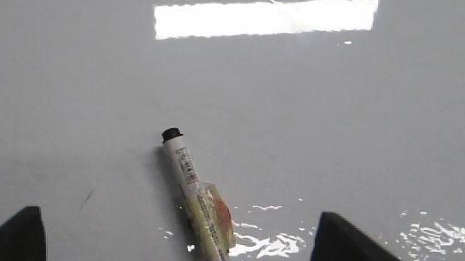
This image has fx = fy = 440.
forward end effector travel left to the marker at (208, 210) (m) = 0.158
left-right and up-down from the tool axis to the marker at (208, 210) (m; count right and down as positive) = [0.021, 0.093]
